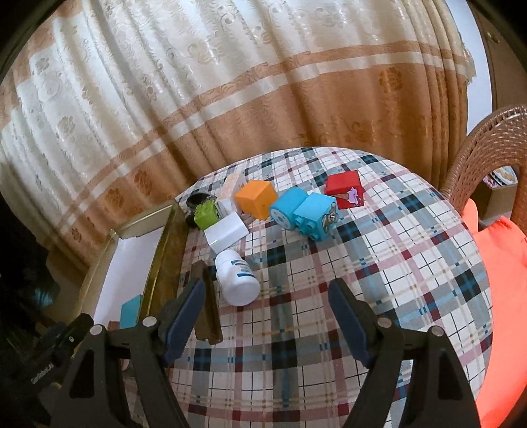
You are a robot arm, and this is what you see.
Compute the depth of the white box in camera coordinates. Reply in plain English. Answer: Somewhere near 250 millimetres.
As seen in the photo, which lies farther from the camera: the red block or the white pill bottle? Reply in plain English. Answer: It's the red block.
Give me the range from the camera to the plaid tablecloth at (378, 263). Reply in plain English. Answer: I'd say 159 millimetres.
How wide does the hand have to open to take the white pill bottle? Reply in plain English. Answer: Approximately 33 millimetres.
